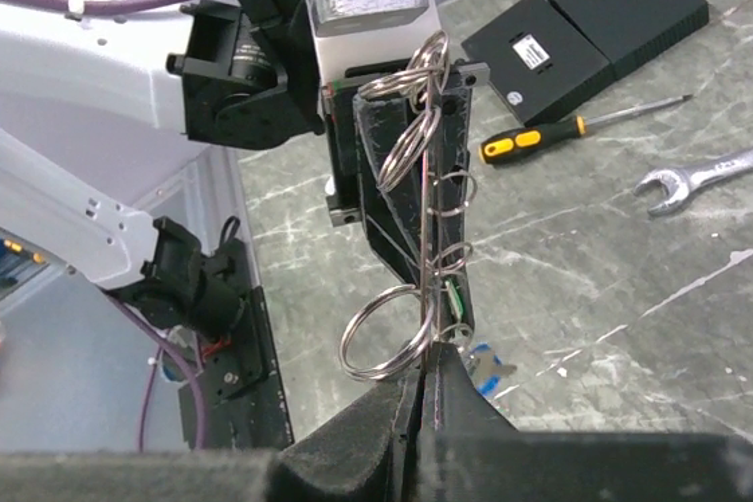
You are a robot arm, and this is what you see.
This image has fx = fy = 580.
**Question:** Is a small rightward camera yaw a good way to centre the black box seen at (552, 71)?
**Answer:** Yes

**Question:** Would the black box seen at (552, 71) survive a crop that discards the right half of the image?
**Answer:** No

